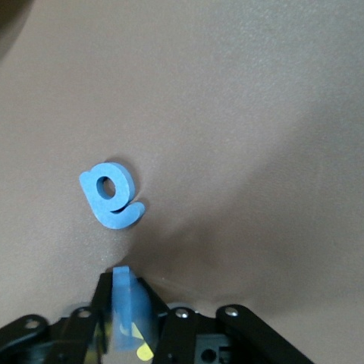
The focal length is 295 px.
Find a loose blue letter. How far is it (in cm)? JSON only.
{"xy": [109, 196], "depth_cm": 14.6}
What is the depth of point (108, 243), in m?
0.155
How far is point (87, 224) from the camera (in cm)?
15.7
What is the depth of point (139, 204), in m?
0.141
